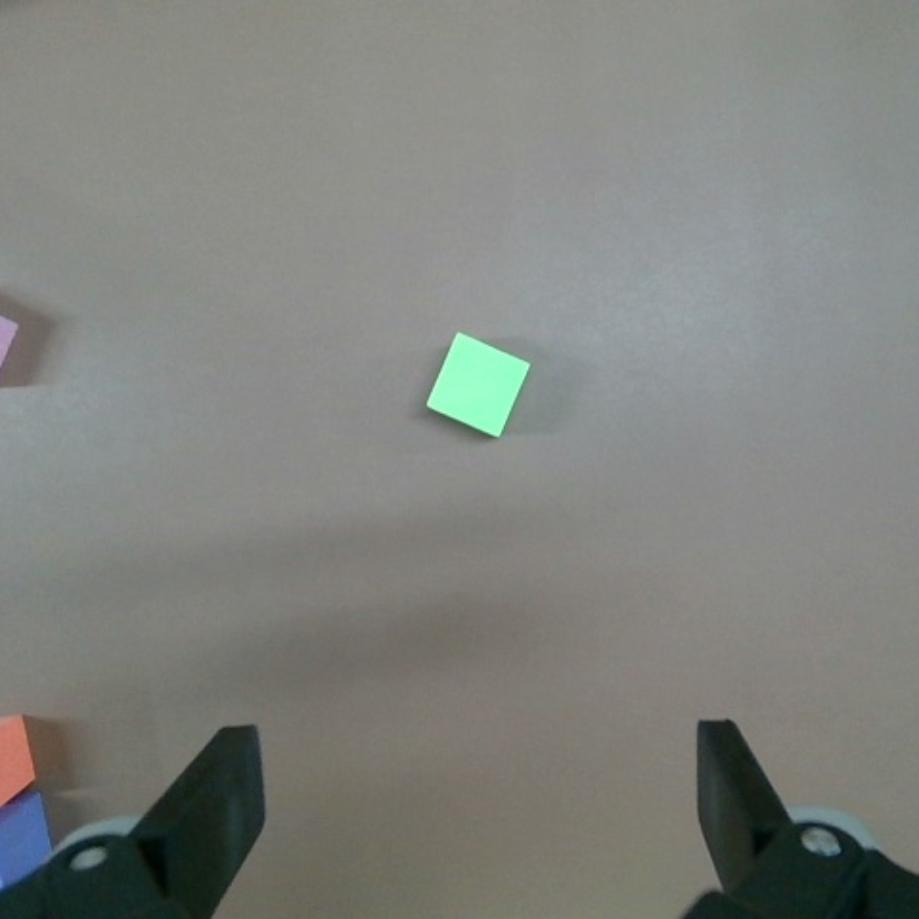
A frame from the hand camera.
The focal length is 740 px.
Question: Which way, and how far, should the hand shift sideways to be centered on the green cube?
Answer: left 0.024 m

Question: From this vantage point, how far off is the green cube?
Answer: about 0.560 m

